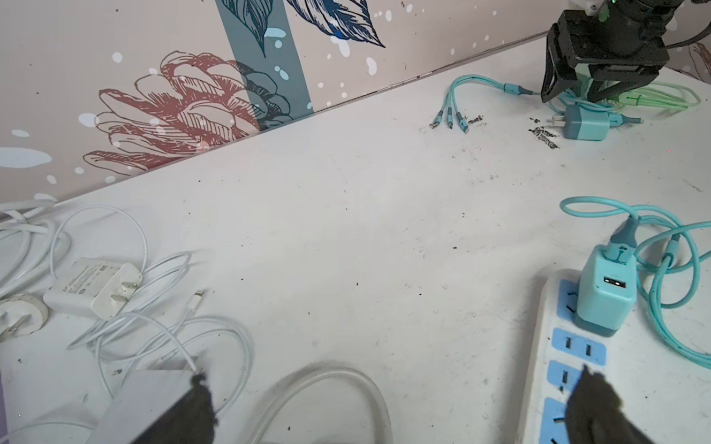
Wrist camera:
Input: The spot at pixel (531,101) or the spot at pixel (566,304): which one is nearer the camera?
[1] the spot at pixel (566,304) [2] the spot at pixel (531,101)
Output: [1]
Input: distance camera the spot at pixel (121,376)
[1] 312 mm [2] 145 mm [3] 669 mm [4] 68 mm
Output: [1]
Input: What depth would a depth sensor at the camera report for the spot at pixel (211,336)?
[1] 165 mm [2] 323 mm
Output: [2]
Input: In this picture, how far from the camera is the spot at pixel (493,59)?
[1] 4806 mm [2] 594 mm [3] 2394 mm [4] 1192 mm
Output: [2]
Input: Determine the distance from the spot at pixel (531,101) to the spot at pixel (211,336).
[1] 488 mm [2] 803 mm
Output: [1]
